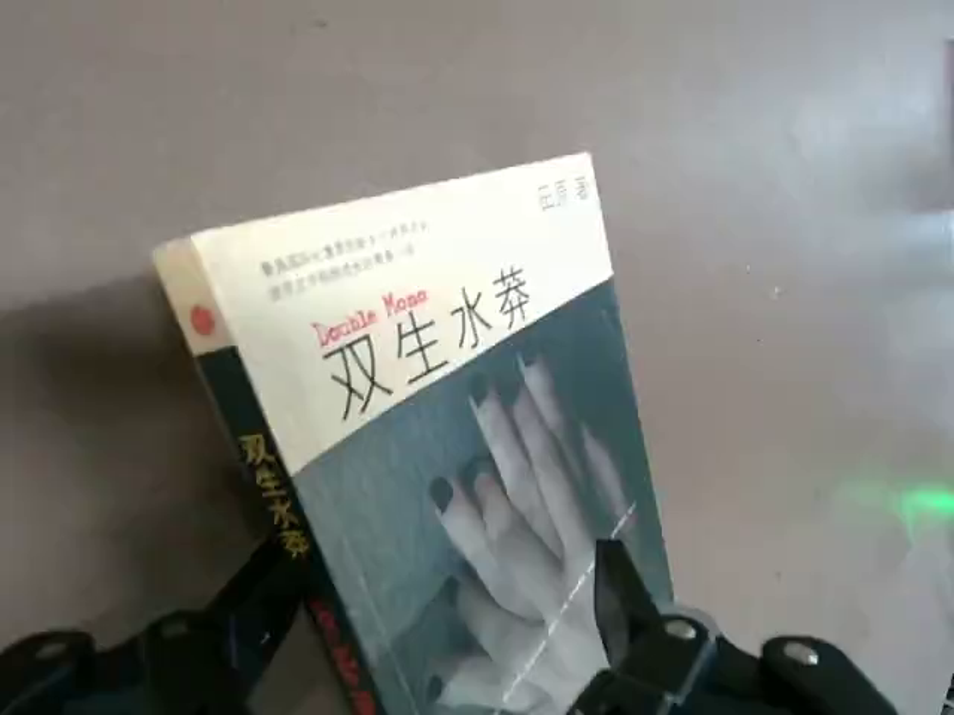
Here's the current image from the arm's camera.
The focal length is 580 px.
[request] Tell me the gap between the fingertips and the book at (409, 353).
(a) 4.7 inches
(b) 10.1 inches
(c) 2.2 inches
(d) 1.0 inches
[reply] (c) 2.2 inches
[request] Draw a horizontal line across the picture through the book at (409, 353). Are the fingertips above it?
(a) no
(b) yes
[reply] (a) no
